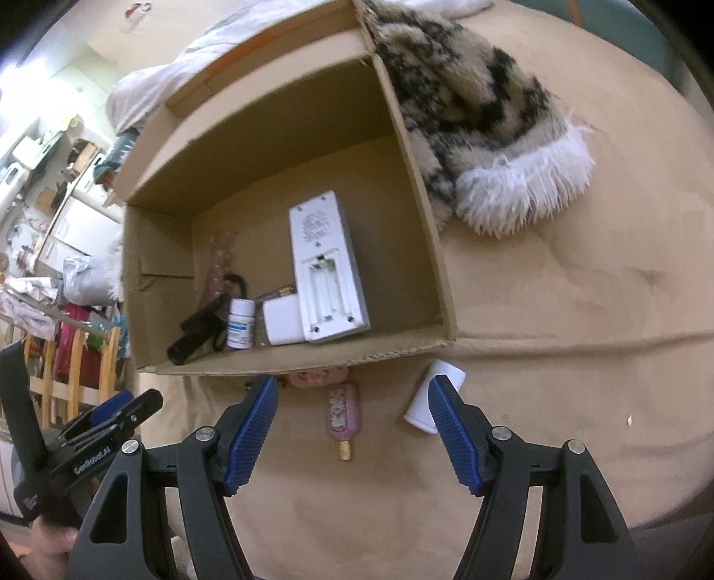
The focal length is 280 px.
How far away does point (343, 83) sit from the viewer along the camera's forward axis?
14.1 centimetres

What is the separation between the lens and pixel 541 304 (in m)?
0.174

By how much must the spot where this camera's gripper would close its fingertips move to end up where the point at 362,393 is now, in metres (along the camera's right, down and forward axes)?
(0.004, 0.029, 0.078)

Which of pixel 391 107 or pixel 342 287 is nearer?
pixel 391 107

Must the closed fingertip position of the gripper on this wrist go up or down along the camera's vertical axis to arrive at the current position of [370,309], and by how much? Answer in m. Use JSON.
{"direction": "up", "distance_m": 0.036}

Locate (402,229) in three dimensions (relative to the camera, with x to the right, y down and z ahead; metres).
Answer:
(0.038, -0.065, 0.215)

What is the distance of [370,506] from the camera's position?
0.567 ft

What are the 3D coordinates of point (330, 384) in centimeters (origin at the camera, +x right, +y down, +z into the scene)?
(-2.0, 6.1, 21.5)

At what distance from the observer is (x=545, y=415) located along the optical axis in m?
0.149

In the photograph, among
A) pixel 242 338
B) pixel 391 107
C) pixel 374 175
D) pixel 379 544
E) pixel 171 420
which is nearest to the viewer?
pixel 391 107

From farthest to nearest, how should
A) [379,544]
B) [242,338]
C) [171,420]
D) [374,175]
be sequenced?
[171,420] > [242,338] > [374,175] > [379,544]

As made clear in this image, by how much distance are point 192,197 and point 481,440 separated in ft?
1.067

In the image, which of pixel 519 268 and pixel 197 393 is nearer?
pixel 519 268

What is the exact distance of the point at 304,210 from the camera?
0.723 ft

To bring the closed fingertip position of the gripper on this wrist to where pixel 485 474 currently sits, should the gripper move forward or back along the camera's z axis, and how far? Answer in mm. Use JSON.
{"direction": "back", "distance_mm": 69}

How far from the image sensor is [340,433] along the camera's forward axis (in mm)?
195

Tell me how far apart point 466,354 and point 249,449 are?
0.158m

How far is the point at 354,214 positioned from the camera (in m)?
0.228

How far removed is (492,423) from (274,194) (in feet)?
0.920

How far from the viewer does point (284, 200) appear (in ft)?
0.820

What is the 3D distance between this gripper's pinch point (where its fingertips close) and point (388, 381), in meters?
0.080

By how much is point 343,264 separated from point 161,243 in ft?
0.737

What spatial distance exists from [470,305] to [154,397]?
0.264 metres

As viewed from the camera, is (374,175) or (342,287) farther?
(374,175)

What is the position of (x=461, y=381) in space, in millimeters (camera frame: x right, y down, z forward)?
(73, 50, 173)

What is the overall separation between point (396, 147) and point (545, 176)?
13.1 cm

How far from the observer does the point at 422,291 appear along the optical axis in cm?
20.9
